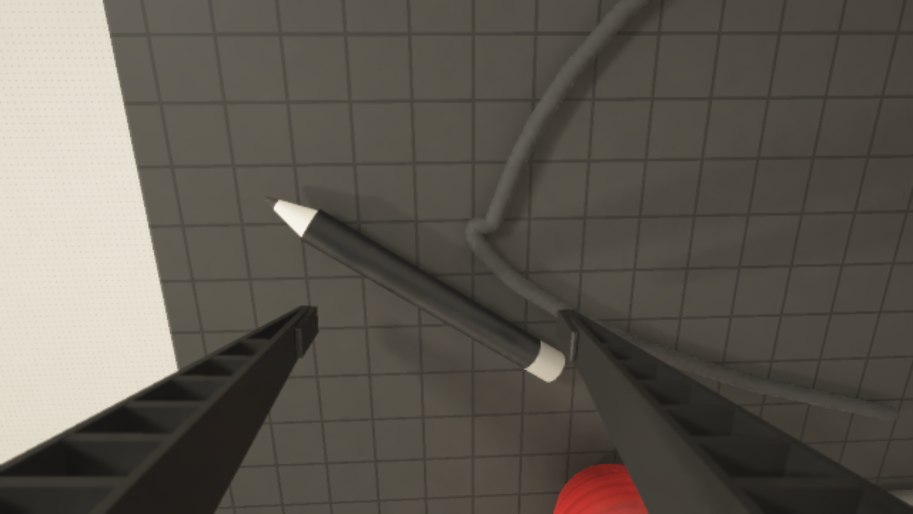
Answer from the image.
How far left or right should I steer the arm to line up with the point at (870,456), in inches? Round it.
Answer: Right: 7 inches.
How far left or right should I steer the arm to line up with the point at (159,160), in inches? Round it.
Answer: Left: 3 inches.
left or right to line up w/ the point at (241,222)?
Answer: Left.
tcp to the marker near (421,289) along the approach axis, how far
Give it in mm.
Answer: Roughly 8 millimetres.
